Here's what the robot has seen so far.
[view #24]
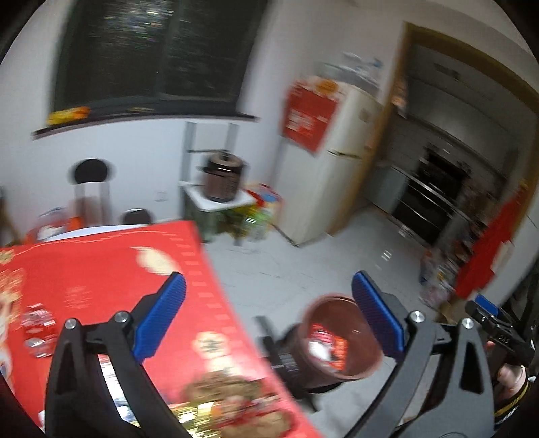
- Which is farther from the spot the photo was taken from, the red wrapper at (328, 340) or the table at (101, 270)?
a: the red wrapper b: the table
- a
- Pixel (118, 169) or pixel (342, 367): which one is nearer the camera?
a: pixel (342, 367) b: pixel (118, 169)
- a
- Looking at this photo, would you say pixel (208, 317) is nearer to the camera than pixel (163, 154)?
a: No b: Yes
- b
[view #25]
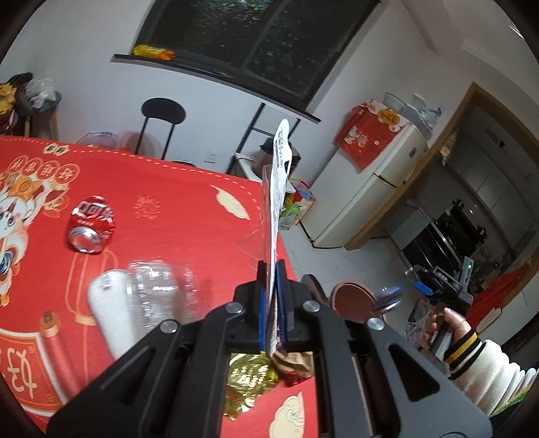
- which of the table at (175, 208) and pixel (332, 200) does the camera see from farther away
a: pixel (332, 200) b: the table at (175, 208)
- a
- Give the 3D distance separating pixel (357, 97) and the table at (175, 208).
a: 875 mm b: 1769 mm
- b
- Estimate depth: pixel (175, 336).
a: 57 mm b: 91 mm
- a
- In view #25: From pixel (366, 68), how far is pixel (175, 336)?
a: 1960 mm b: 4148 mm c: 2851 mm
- a
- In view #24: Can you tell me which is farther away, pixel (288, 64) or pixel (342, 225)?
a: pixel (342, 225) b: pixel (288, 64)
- a
